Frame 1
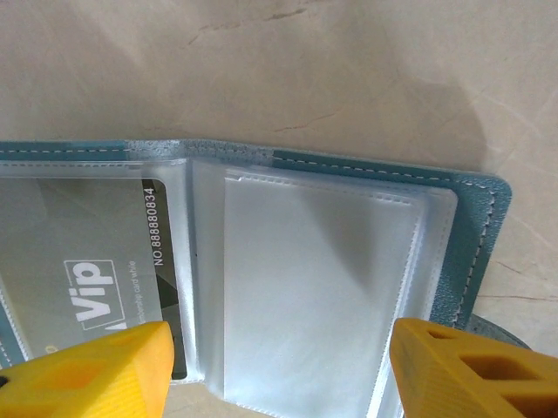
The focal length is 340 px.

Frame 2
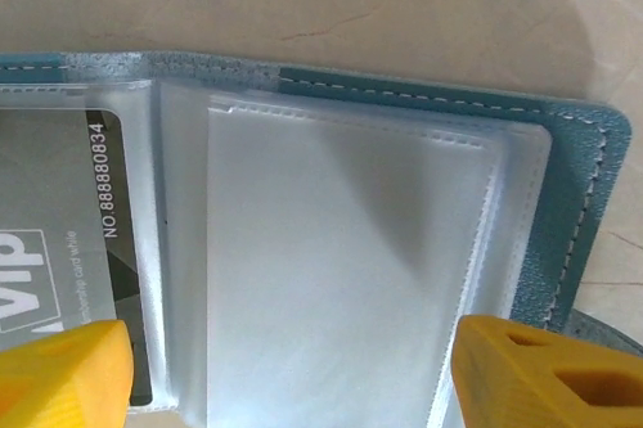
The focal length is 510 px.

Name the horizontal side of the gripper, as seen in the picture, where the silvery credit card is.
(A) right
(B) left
B
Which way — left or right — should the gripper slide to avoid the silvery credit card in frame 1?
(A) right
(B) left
A
